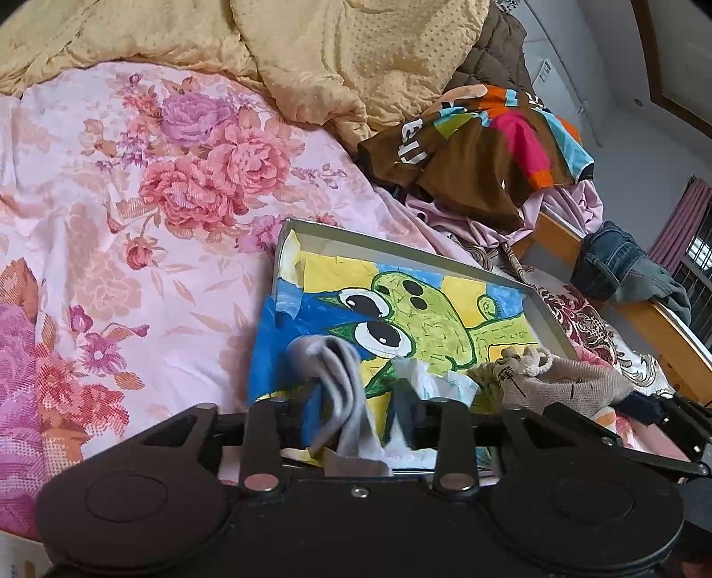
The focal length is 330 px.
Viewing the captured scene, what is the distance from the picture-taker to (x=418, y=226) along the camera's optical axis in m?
0.522

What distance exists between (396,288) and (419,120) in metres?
0.401

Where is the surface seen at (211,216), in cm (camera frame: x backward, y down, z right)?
(-35.5, -10.7, -17.5)

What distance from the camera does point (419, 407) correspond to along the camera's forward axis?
10.3 centimetres

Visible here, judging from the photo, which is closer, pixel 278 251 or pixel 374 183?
pixel 278 251

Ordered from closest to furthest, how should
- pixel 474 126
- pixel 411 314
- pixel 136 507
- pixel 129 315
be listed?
1. pixel 136 507
2. pixel 129 315
3. pixel 411 314
4. pixel 474 126

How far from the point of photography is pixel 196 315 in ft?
0.730

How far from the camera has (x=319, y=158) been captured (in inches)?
20.72

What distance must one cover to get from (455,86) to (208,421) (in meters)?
0.810

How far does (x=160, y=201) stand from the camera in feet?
1.035

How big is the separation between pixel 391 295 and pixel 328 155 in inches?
13.03

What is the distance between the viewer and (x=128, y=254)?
23.0 cm

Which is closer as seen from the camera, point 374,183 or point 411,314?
point 411,314

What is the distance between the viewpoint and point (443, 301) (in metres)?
0.377

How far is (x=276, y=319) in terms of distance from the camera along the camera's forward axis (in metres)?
0.217

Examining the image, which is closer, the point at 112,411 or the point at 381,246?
the point at 112,411

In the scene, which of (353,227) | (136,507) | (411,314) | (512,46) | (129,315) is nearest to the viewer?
(136,507)

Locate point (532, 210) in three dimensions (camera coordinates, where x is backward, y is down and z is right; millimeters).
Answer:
(-556, -185, 329)

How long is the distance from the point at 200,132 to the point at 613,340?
0.673 meters

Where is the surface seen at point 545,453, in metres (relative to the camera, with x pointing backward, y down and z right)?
(-0.064, 0.034, 0.044)

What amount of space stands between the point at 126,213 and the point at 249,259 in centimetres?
14.3

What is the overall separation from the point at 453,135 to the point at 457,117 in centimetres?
7.9

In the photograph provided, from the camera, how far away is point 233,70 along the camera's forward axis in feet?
1.464
